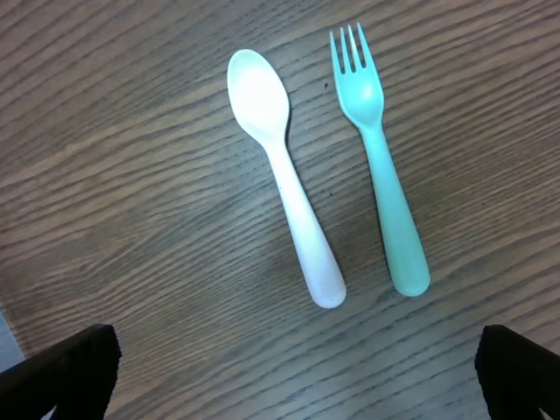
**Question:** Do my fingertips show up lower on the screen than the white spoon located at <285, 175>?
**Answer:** Yep.

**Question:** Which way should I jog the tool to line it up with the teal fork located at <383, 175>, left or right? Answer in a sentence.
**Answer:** Measured against the claw, the teal fork located at <383, 175> lies right.

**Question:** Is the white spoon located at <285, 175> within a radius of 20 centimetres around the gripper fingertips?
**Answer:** Yep

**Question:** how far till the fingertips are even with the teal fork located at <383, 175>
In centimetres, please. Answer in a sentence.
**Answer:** The axial distance from the jaws to the teal fork located at <383, 175> is 13.6 centimetres.

